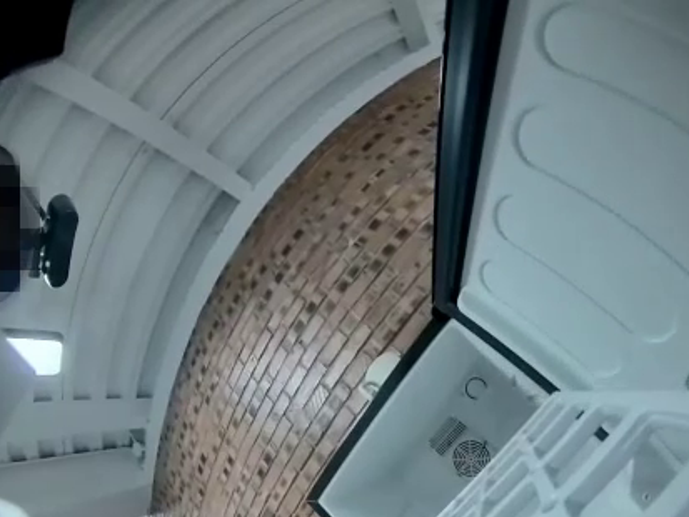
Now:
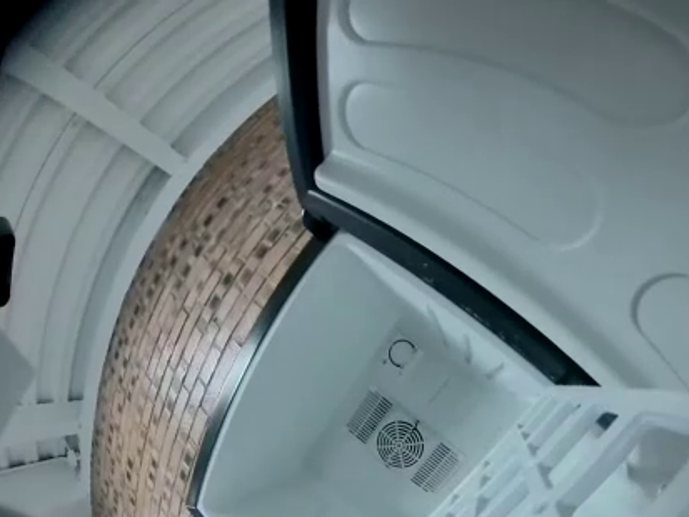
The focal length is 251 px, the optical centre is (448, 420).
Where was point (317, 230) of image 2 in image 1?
[438, 316]
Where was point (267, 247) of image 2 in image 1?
[348, 282]
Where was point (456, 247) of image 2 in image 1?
[545, 364]
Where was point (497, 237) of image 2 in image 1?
[568, 363]
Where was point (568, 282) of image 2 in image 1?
[601, 389]
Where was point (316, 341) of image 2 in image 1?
[425, 385]
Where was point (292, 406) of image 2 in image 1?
[398, 428]
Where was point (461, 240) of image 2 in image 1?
[548, 362]
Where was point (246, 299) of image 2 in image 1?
[330, 327]
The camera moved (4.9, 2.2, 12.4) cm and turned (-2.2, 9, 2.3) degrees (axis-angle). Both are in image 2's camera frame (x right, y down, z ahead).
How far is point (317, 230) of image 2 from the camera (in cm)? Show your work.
Same point in image 1: (438, 316)
Lens distortion: too large to triangulate
Depth ≈ 17.9 cm
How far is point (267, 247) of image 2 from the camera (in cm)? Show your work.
Same point in image 1: (348, 282)
Lens distortion: too large to triangulate
Depth ≈ 53.1 cm
